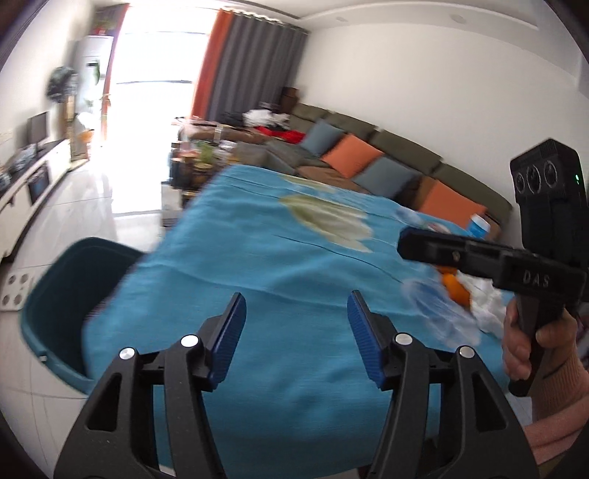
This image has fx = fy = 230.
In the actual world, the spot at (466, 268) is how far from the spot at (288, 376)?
0.14 meters
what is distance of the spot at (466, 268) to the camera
0.11 meters
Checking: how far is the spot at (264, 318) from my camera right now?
0.17 meters
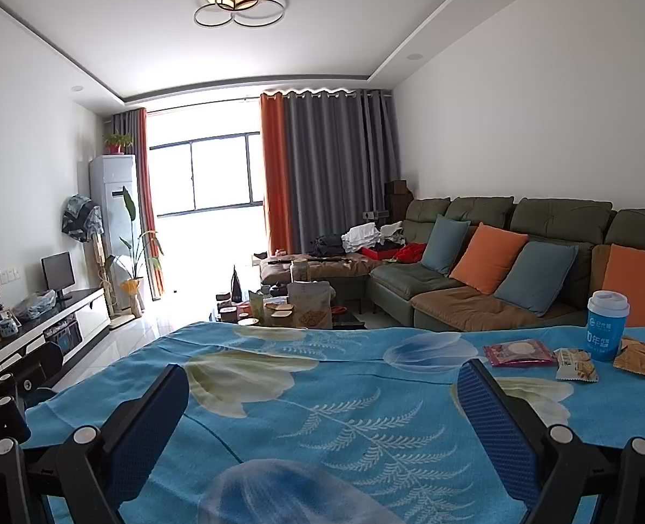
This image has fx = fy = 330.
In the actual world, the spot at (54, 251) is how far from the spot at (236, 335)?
2.82 meters
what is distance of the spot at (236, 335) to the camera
0.49 meters
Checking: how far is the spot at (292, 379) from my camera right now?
0.35 meters
